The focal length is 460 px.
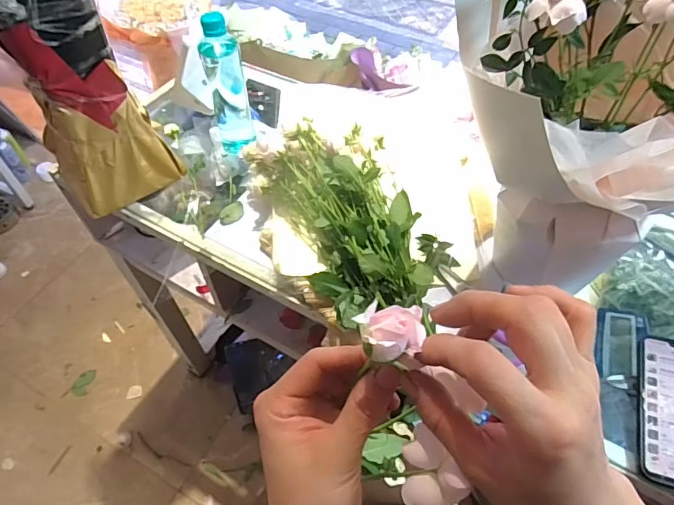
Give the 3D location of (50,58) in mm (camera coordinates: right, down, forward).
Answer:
(-332, -226, 542)

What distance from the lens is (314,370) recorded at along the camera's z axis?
0.828 ft

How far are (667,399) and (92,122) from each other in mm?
771

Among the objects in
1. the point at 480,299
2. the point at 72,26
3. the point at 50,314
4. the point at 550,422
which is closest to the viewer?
the point at 550,422

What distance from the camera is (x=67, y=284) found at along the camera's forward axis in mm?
1646

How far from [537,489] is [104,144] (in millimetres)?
656

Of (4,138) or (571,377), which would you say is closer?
(571,377)

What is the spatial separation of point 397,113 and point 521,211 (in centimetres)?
40.9

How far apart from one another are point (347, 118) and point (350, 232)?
0.369 metres

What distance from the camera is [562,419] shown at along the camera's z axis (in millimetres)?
182

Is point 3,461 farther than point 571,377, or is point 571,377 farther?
point 3,461

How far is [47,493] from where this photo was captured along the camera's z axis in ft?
3.886

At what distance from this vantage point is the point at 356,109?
86.9 cm

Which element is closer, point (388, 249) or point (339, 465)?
point (339, 465)

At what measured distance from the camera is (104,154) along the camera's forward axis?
0.649 metres

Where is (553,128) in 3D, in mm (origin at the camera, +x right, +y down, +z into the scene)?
(164, -94, 347)

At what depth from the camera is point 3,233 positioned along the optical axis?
173.3 centimetres

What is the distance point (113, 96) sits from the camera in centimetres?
61.8

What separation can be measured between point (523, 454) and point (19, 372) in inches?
62.15

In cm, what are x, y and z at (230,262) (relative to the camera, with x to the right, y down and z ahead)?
(-14.7, 1.3, 64.2)

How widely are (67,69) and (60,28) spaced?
0.047 metres

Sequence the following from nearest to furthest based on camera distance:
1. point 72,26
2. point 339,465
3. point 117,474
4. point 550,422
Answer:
point 550,422 → point 339,465 → point 72,26 → point 117,474

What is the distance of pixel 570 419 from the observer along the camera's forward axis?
183mm
